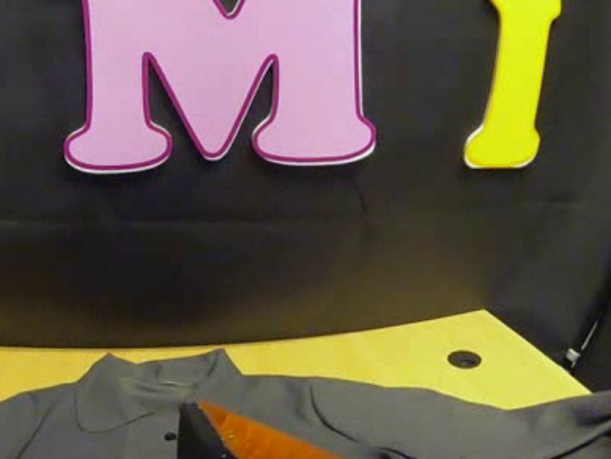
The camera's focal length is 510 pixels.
> Give me the range from the camera to the surface at (413,33). [inches]
about 23.5 inches
> How far into the scene is the surface at (251,339), counting from the camera (inches)?
about 28.8 inches
> How far away does the surface at (296,172) sit from the point where this was shot (inches)?
about 24.1 inches
> Would you say the surface at (32,16) is behind the surface at (402,376), depth-wise, from the camera's view? Answer yes or no.
no
> How distant is the surface at (402,376) from the surface at (296,172) (inches)?
about 15.0 inches
